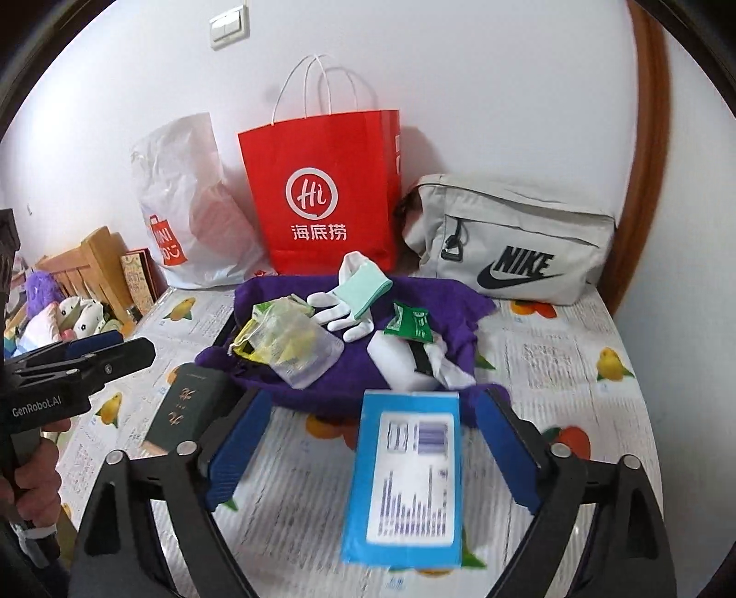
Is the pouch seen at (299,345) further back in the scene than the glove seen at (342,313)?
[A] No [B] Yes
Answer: A
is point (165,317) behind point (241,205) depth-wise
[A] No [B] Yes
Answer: A
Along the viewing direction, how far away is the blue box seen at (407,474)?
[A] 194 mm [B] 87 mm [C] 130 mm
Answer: A
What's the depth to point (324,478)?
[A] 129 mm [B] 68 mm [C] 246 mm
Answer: C
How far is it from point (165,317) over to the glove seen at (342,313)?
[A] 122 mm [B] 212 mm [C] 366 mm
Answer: C
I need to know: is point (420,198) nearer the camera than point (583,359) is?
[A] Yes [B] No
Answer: B
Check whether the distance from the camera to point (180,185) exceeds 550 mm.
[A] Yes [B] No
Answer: B
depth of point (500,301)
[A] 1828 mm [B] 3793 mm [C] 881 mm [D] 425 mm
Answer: D
